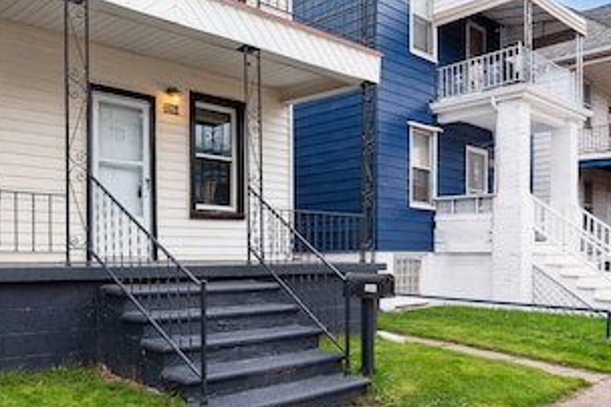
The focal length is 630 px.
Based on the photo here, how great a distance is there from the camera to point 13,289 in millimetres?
5311

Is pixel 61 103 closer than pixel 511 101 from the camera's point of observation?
Yes

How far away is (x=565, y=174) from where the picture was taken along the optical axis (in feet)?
50.3

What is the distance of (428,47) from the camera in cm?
1456

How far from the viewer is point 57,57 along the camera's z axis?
723 centimetres

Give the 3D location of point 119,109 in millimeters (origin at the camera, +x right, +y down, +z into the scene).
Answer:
(-2388, -1190, 7935)

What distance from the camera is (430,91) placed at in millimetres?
14423

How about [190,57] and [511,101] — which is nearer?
[190,57]

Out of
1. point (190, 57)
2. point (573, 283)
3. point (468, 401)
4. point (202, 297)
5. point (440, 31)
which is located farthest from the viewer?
point (440, 31)

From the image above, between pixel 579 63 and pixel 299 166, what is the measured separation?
702 centimetres

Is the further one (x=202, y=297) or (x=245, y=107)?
(x=245, y=107)

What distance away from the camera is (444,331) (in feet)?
30.2

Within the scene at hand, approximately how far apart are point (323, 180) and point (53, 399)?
958 centimetres

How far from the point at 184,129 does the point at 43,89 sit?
6.57 ft

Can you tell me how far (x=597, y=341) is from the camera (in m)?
8.96

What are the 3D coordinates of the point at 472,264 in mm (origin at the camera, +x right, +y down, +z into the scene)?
(3408, 1314, 13529)

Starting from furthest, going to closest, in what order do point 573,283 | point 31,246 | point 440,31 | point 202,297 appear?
point 440,31 > point 573,283 > point 31,246 > point 202,297

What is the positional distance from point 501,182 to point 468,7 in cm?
390

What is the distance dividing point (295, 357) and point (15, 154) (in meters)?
3.85

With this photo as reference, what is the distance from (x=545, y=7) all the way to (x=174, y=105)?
972 centimetres

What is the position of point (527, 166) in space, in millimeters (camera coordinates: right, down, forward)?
(4273, -687, 13055)

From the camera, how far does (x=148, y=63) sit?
8154 mm

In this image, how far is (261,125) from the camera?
28.9 feet
